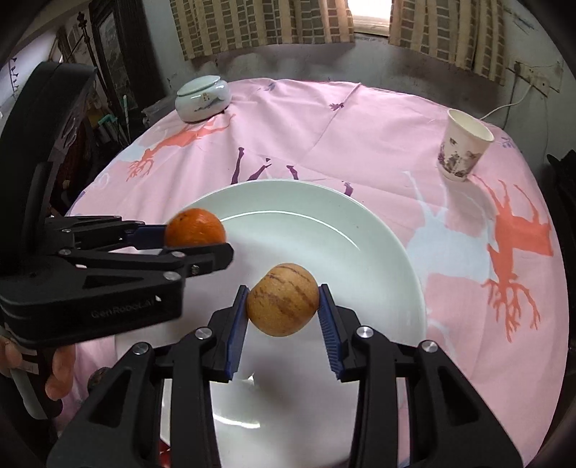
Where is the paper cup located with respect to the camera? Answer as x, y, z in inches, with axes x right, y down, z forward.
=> (8.3, -4.4, 7.6)
